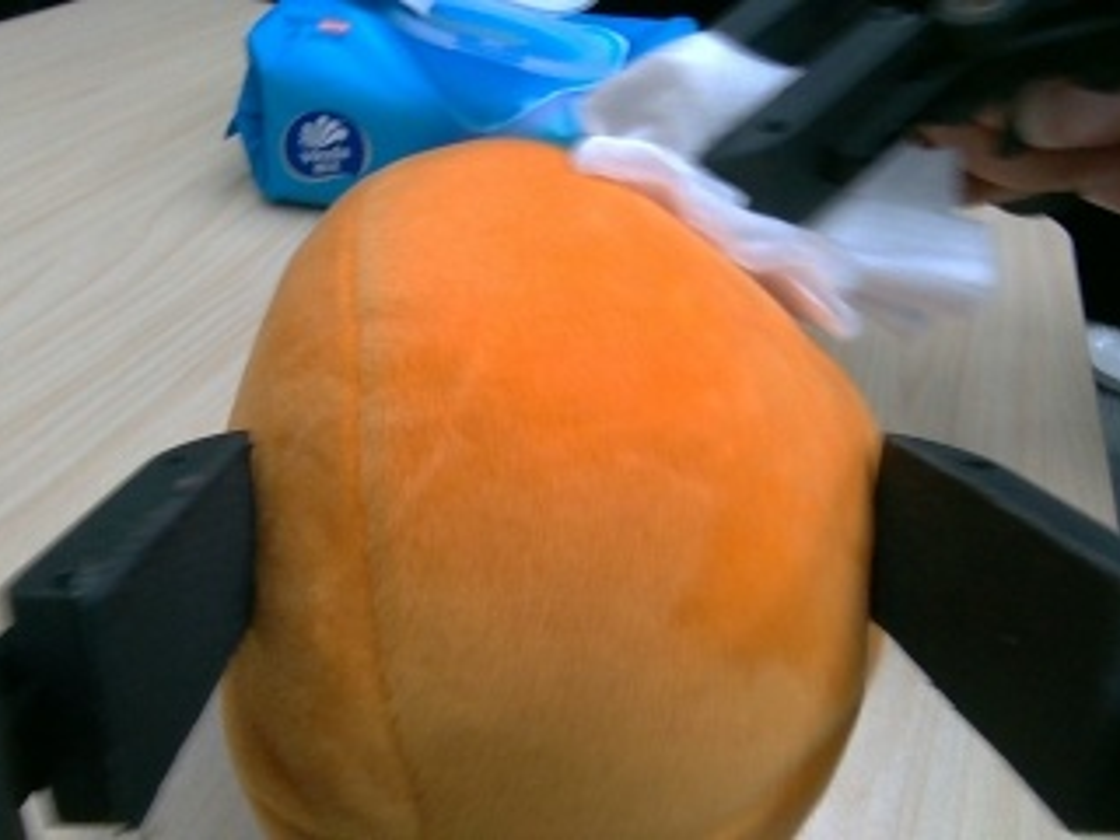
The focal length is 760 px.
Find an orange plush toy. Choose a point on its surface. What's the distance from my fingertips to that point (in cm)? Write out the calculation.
Where the fingertips would meet: pixel (558, 470), depth ≈ 11.4 cm
Orange plush toy: pixel (551, 656), depth ≈ 7.6 cm
Forward = object depth − fingertip depth = 7.6 − 11.4 = -3.8 cm
Right of the fingertips ≈ -0.4 cm
Down from the fingertips ≈ 1.6 cm
Total distance = √(forward² + right² + down²) = √((-3.8)² + (-0.4)² + 1.6²) = 4.1 cm
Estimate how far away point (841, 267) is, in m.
0.120
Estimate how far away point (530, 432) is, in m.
0.078
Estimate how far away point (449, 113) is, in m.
0.291
